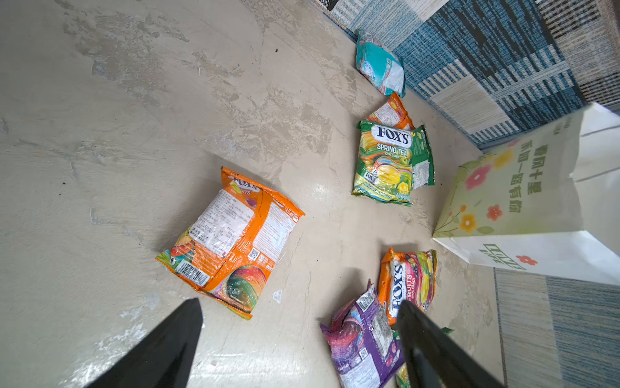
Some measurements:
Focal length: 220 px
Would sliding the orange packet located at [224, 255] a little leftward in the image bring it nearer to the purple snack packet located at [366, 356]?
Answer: no
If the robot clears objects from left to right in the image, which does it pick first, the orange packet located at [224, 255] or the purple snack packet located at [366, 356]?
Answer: the orange packet
